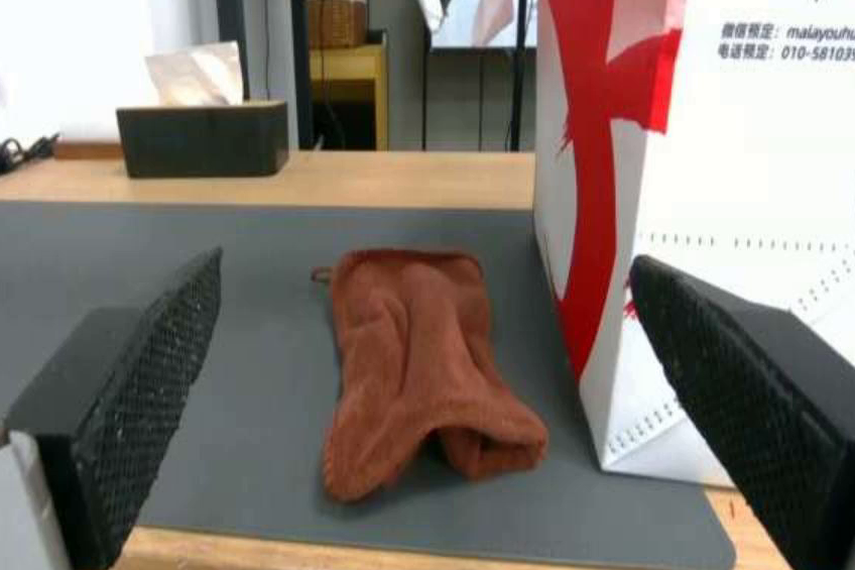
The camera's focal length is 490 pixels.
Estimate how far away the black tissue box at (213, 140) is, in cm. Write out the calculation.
Physical size ~ 24.4 cm
Edges: (121, 144), (286, 138)
Size in pixels = sqrt((286 - 121)**2 + (144 - 138)**2) = 165 px
Depth = focal length * physical size / size in pixels = 490 * 24.4 / 165 = 72.5 cm
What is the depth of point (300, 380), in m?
0.31
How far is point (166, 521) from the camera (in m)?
0.22
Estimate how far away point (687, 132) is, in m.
0.20
